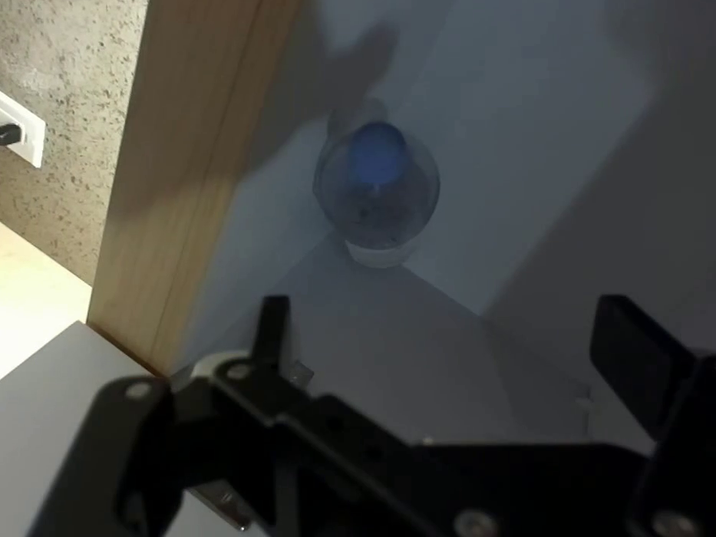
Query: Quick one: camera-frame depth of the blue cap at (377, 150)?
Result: About 11.5 inches from the camera.
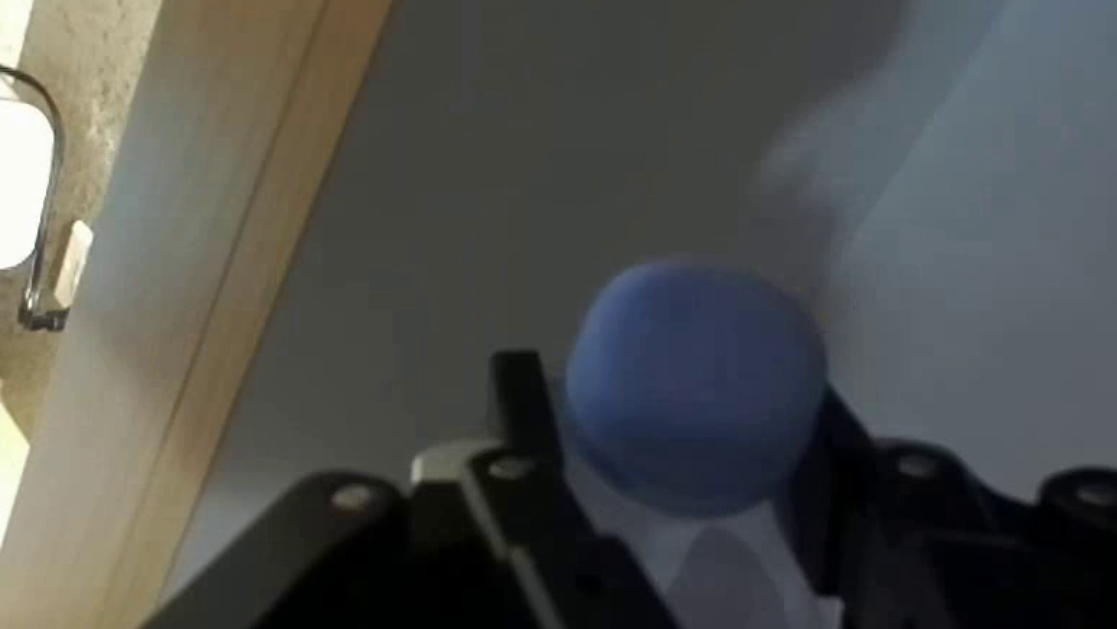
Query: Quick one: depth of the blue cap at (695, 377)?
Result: About 5.9 inches from the camera.
